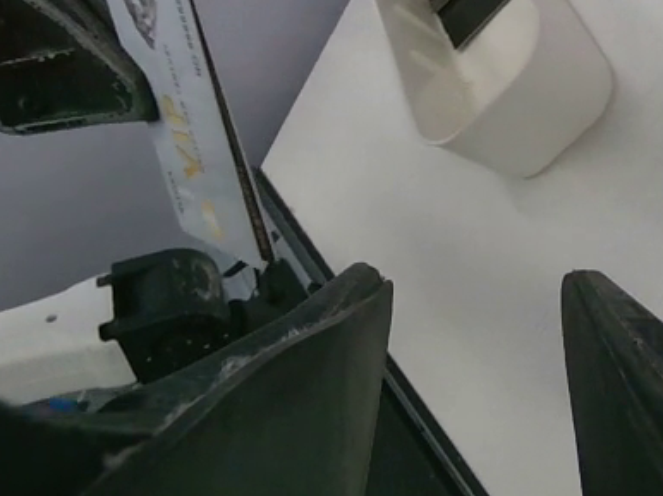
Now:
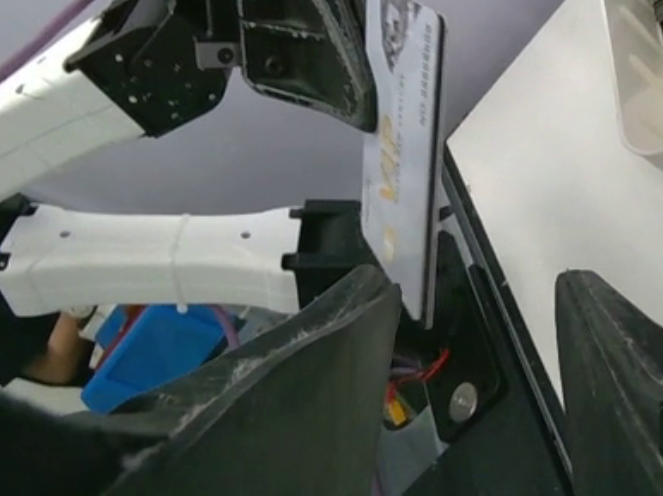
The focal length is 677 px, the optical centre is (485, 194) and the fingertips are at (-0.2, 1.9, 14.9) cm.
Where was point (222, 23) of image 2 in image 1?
out of view
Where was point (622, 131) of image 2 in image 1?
[415, 126]
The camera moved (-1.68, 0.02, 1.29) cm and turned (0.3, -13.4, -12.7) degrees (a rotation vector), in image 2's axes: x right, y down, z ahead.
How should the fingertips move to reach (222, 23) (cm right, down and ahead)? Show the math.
Match in image 1: out of view, so can't triangulate
Depth by eye: about 25.2 cm
Right of the camera = (x - centre x) * depth / focal length = (222 - 485) * 25.2 / 677 = -9.8 cm
Down from the camera = (y - centre y) * depth / focal length = (23 - 194) * 25.2 / 677 = -6.4 cm
From the fingertips = (right, down, depth) - fingertips = (-9.8, -6.4, 25.2) - (-0.2, 1.9, 14.9) = (-9.6, -8.3, 10.3) cm
Between the fingers? no
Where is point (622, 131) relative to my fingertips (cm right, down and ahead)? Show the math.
Match in image 1: (415, 126)
Lens distortion: small
Corrected for the turn = (415, 126) rotated by (-0.3, 13.4, 12.7) degrees = (589, 133)
Parallax in x = 589 - 622 = -33 px
Pixels from centre = 589 - 485 = 104 px
Depth = (focal length * move right - pixels from centre * move ahead) / parallax = (677 * (-1.68) - 104 * 1.29) / (-33) = (-1137.36 - 134.16) / (-33) = -1271.52 / (-33) = 38.5 cm
Right of the camera = (x - centre x) * depth / focal length = (622 - 485) * 38.5 / 677 = 7.8 cm
Down from the camera = (y - centre y) * depth / focal length = (131 - 194) * 38.5 / 677 = -3.6 cm
From the fingertips = (right, down, depth) - fingertips = (7.8, -3.6, 38.5) - (-0.2, 1.9, 14.9) = (8.0, -5.5, 23.6) cm
Between the fingers? no
